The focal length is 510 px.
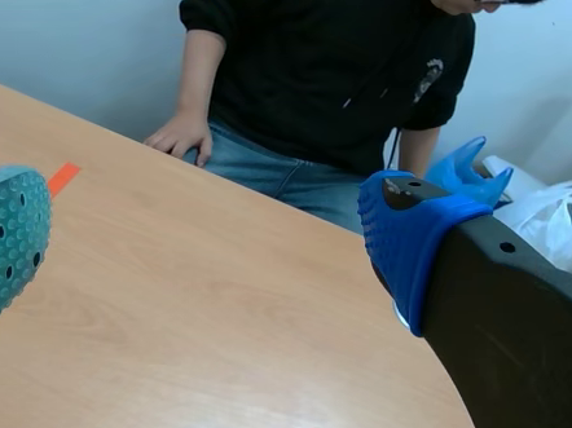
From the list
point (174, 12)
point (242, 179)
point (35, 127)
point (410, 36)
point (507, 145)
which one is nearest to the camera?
point (35, 127)

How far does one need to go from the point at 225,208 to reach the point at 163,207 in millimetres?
81

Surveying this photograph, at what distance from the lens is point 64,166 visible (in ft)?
1.97

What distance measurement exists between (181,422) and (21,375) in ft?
0.46

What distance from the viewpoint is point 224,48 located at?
89.5cm

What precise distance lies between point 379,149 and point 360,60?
0.21 meters

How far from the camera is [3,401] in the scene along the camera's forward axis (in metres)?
0.40

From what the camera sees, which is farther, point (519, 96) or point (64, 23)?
point (519, 96)

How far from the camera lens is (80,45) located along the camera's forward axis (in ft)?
3.42

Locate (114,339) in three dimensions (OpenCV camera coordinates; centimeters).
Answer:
(-16.0, 11.6, 47.0)

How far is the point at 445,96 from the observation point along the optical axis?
99.6 cm

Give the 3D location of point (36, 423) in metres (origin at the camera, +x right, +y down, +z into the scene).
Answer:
(-0.197, 0.166, 0.397)

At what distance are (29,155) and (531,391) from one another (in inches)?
24.76

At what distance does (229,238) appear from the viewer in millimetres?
616

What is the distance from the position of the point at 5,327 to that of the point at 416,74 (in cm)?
77.9

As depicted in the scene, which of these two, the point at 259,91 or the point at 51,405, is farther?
the point at 259,91

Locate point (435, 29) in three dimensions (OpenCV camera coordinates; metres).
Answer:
(0.263, -0.327, 0.887)

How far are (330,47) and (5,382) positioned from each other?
2.290ft

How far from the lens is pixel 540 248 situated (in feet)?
5.48

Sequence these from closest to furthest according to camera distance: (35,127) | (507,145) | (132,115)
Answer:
1. (35,127)
2. (132,115)
3. (507,145)

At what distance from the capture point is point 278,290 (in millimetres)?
585

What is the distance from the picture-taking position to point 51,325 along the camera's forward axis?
1.497ft

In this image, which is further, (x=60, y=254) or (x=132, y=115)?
(x=132, y=115)
